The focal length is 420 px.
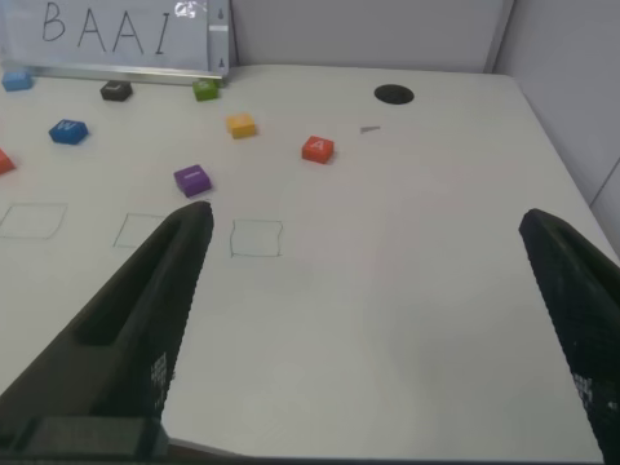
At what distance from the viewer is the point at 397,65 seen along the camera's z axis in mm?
678

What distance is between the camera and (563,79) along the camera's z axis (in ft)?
1.733

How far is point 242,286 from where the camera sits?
0.379m

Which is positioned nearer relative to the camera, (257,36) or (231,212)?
(231,212)

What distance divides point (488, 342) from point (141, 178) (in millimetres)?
398

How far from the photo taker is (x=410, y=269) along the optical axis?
0.391m

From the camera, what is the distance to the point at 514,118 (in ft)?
1.897

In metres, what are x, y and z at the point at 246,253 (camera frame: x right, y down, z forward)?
(-0.061, 0.020, 0.405)

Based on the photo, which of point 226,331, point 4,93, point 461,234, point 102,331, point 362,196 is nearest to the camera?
point 102,331

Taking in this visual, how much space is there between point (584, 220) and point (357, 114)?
0.312 metres

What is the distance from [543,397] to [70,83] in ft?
2.332

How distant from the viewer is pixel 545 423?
290 millimetres

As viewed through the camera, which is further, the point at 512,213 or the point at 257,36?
the point at 257,36

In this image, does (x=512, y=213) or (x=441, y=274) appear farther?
(x=512, y=213)

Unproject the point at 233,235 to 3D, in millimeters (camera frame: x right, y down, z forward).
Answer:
(-76, 3, 422)

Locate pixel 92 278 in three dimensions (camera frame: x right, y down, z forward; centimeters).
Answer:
(-19.5, 4.1, 38.6)

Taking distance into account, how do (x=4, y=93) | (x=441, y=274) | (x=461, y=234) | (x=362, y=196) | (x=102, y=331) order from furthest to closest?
(x=4, y=93) → (x=362, y=196) → (x=461, y=234) → (x=441, y=274) → (x=102, y=331)

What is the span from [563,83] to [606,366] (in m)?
0.566

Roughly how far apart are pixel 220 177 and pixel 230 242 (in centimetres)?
10.2

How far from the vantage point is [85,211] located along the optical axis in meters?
0.447

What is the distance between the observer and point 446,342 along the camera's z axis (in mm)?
337

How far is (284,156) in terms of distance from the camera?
0.512m

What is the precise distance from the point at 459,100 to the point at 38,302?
575 millimetres
